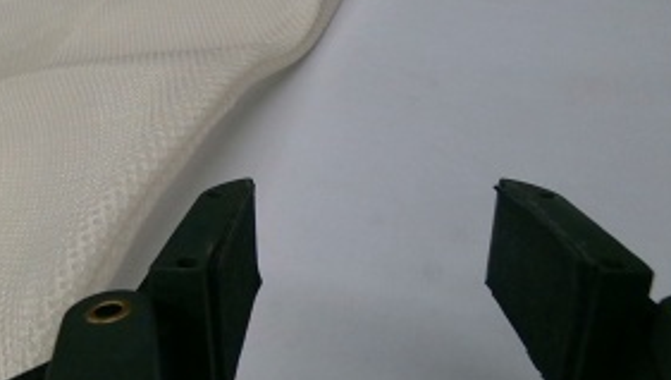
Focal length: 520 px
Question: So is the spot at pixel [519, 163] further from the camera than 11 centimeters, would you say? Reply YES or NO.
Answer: YES.

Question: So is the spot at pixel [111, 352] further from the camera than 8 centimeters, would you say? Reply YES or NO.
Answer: NO.

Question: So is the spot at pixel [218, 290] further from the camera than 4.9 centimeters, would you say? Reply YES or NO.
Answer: YES.

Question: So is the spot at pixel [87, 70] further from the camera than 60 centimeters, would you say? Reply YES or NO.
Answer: NO.

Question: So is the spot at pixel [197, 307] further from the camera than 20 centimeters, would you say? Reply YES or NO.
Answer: NO.

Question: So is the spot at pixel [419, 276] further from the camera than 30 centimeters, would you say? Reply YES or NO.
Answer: NO.

